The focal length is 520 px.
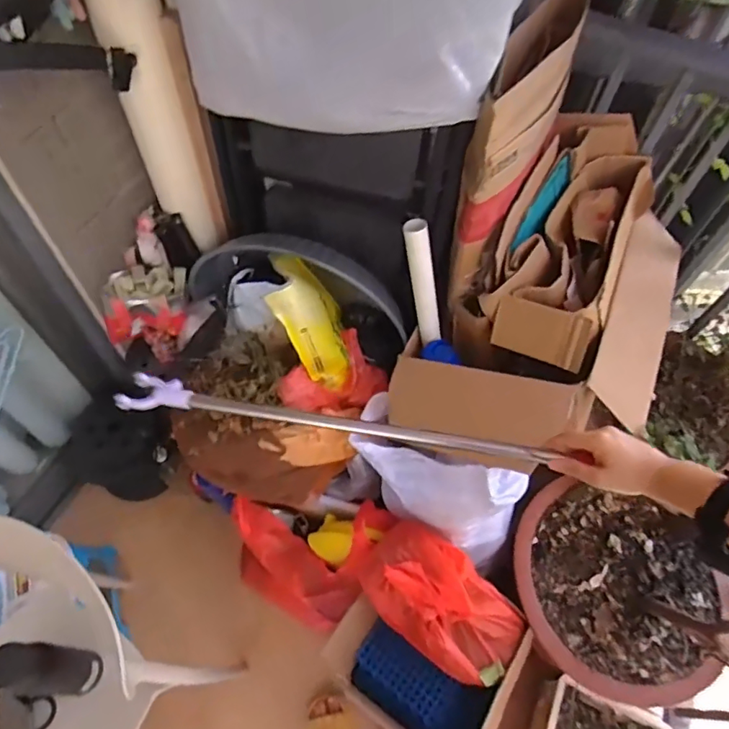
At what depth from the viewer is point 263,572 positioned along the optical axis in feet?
3.731

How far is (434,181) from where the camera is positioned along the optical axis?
31.79 inches

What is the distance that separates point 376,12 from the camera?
0.577 m

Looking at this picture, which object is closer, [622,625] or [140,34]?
[140,34]

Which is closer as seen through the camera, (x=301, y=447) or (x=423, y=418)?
(x=301, y=447)

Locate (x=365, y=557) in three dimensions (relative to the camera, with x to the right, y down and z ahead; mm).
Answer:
(2, 363, 982)

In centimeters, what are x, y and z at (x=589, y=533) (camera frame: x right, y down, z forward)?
(44.5, 33.4, 103.5)

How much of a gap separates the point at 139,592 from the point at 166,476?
0.289 metres

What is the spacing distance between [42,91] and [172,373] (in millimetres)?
533

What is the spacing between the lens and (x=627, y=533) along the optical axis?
3.350ft

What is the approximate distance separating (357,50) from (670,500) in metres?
0.605

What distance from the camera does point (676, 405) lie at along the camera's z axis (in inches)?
45.52

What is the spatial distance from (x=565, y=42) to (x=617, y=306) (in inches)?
20.50

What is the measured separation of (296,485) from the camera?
3.527 feet

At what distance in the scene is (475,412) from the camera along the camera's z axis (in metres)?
1.071

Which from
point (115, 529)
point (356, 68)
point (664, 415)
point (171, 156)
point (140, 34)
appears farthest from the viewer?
point (115, 529)

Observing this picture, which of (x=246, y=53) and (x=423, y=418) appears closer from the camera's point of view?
(x=246, y=53)

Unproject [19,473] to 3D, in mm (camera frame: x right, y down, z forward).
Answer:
(-842, 266, 1274)

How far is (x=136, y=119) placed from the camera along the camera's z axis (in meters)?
0.855

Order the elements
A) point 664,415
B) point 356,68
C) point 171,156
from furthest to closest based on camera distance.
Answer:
point 664,415, point 171,156, point 356,68

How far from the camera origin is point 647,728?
3.317 feet

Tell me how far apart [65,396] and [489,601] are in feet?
3.641

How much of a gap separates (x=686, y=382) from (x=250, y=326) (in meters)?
0.951
